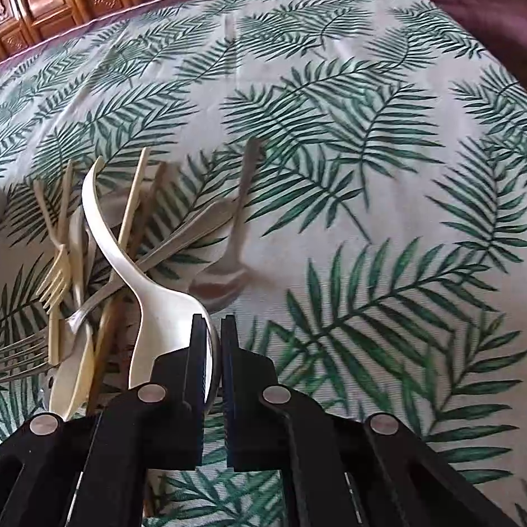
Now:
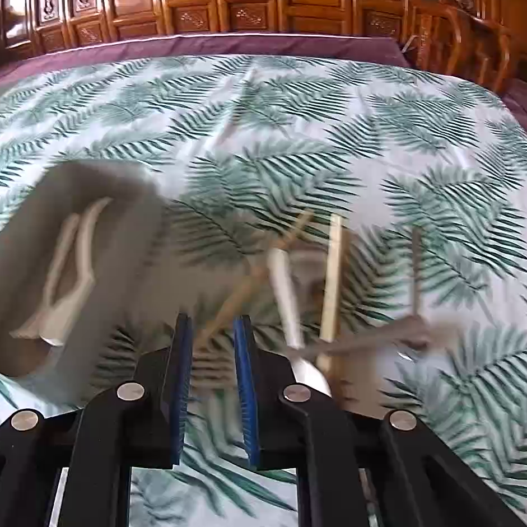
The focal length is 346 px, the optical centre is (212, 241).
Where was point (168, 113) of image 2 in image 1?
[37, 101]
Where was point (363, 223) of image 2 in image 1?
[188, 152]
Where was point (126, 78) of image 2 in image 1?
[18, 78]
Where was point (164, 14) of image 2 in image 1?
[77, 4]
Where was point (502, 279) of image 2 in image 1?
[392, 179]
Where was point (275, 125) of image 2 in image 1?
[126, 78]
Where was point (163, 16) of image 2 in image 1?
[76, 6]
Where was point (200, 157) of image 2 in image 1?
[48, 134]
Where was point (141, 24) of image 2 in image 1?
[58, 20]
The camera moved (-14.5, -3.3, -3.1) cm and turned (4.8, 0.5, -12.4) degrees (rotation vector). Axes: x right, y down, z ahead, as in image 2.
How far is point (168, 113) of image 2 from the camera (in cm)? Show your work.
Same point in image 1: (37, 101)
Lens distortion: too large to triangulate
Depth by eye ≈ 46.1 cm
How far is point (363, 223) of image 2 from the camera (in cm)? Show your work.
Same point in image 1: (188, 152)
Lens distortion: too large to triangulate
Depth by eye ≈ 29.1 cm
